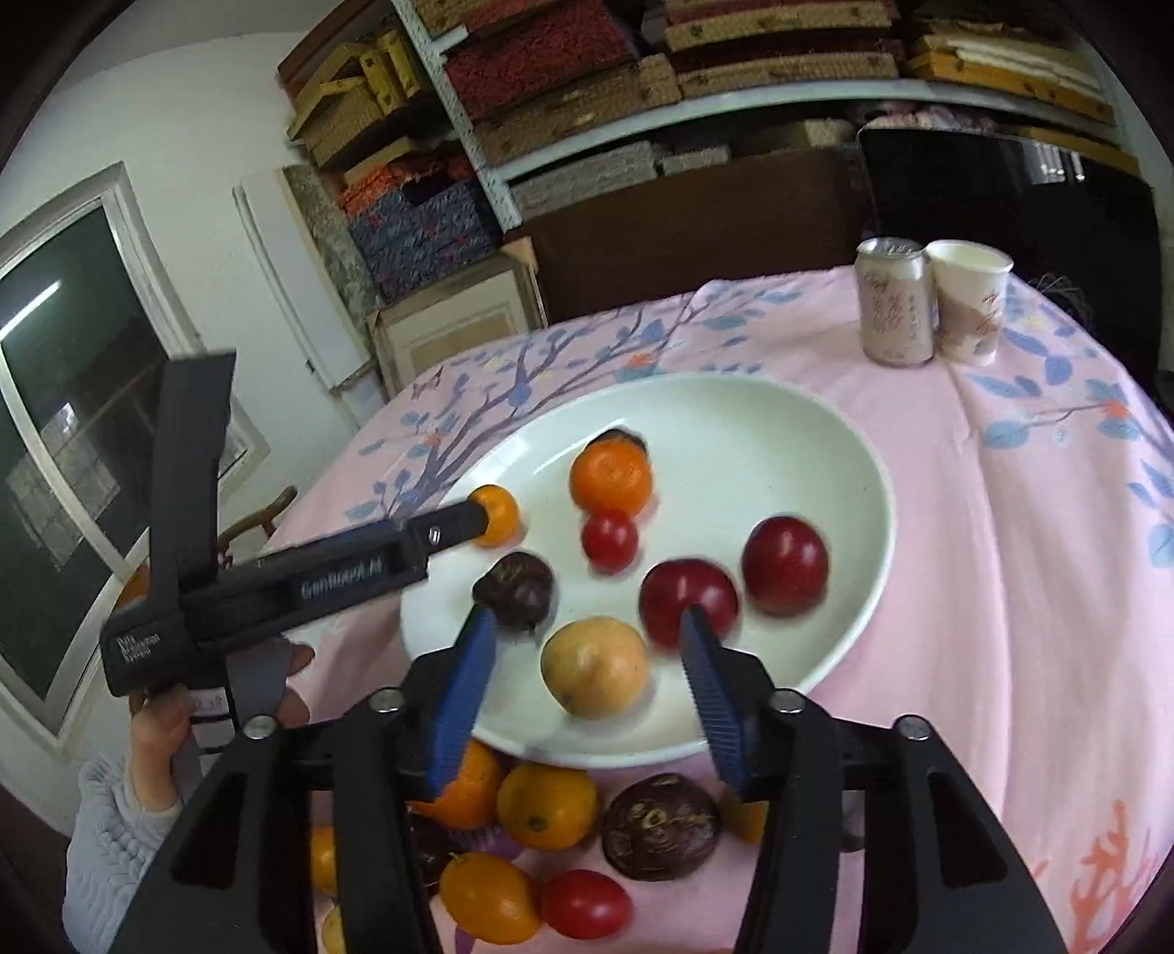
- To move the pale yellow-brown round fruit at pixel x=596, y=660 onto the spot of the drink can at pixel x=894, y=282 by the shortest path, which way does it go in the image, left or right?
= right
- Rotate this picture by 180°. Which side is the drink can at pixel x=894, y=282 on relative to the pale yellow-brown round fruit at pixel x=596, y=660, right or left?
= left
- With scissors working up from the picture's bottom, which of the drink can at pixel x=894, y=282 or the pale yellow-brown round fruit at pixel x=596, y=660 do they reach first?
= the pale yellow-brown round fruit
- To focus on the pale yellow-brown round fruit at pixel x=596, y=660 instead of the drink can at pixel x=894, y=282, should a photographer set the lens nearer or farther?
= nearer
